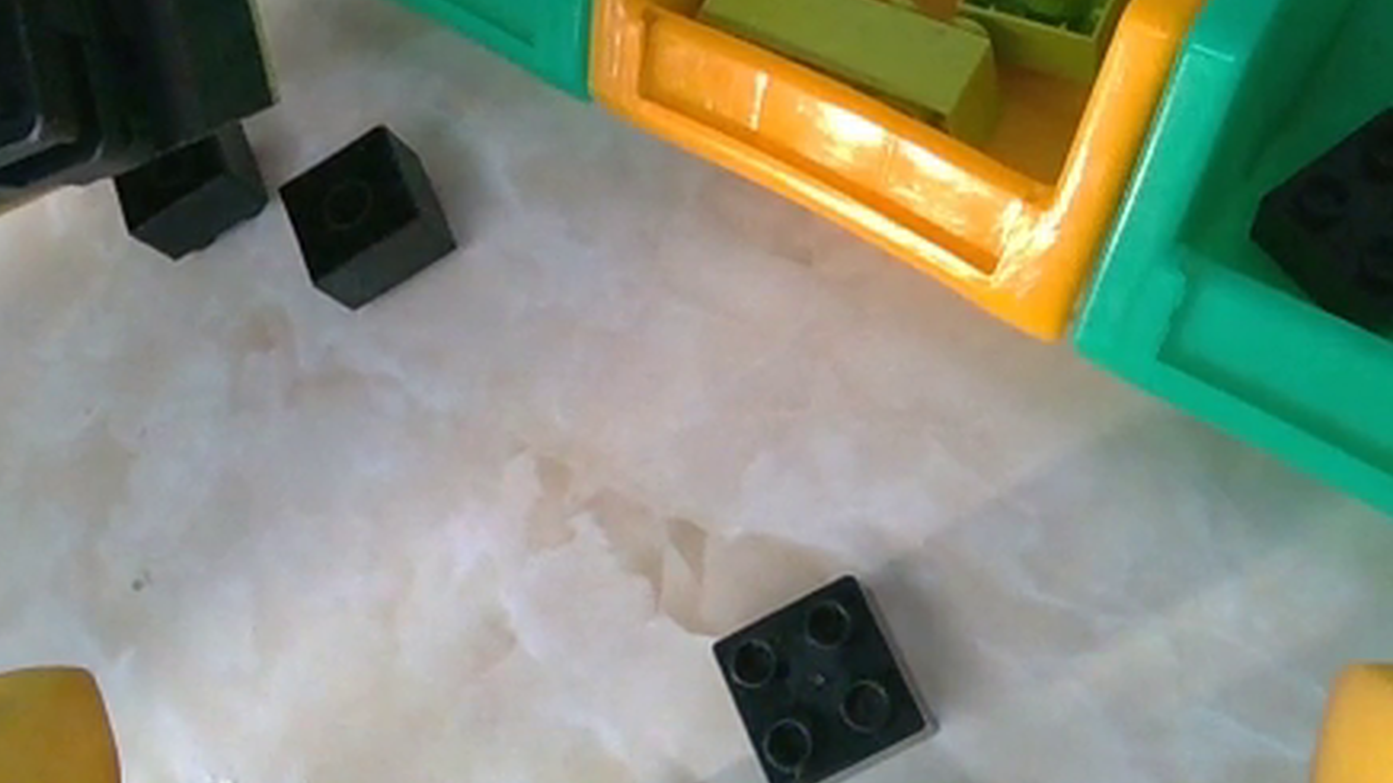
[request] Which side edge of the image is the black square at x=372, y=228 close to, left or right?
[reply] left
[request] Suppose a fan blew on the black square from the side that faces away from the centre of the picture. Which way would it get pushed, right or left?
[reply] right
